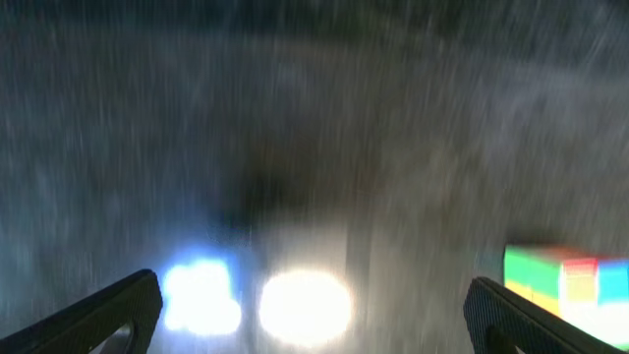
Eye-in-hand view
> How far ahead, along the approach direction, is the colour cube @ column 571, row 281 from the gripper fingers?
Estimated 0.076 m.
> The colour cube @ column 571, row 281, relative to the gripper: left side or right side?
The answer is right.
